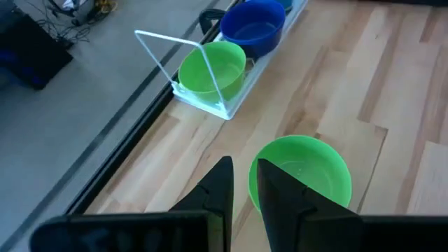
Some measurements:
Q1. Robot, how far are your fingertips from the blue bowl at (253, 22)?
Options: 30.0 inches | 9.3 inches | 5.2 inches | 16.7 inches
A1. 16.7 inches

Q2. Where's the bright green mini bowl at (301, 154) relative to the claw, left or right?
Options: left | right
A2. right

Q3. Is it a move to the right to line the TCP up with the rack at (222, 108)?
Options: Yes | No
A3. No

Q4. How far in the gripper's pointing direction does the bright green mini bowl at (301, 154) lie beyond the fingertips?
Options: 7.3 inches | 3.9 inches
A4. 7.3 inches

